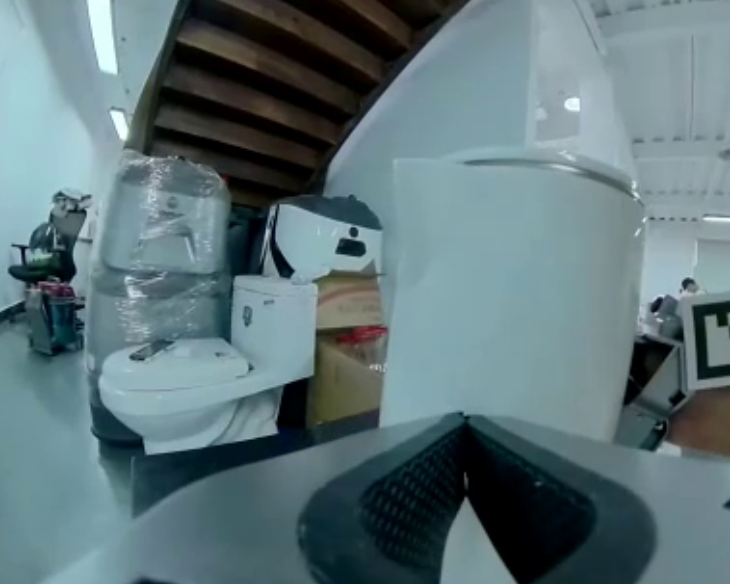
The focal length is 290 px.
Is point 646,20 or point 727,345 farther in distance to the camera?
point 646,20

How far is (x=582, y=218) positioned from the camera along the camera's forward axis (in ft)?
0.299

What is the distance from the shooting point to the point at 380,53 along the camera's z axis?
1.517 metres

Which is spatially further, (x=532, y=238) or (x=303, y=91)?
(x=303, y=91)

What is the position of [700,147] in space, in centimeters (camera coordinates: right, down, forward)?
(332.9, -152.0, 146.3)

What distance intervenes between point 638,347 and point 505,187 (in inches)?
6.89

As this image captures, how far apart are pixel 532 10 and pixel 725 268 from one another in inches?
226.72

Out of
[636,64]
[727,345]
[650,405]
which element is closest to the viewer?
[727,345]

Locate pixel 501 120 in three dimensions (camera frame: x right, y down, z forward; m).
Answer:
(0.585, -0.802, 1.100)

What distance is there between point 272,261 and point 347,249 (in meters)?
0.363

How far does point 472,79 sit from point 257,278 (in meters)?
1.418

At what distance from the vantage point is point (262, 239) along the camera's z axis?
5.150 ft

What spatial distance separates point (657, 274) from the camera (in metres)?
3.560

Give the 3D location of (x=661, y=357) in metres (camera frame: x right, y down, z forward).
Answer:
(0.200, 0.053, 0.132)

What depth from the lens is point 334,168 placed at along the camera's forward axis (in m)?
2.416

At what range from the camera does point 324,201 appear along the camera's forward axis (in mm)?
1417

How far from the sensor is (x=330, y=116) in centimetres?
193.9

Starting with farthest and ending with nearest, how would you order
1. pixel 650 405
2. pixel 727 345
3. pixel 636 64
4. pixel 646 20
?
pixel 636 64
pixel 646 20
pixel 650 405
pixel 727 345

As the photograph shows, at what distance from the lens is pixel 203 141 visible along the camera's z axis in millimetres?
1909

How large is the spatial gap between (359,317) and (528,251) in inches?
44.73

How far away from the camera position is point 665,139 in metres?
1.750

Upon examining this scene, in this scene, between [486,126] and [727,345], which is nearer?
[727,345]

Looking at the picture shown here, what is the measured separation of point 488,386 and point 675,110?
11.081 ft
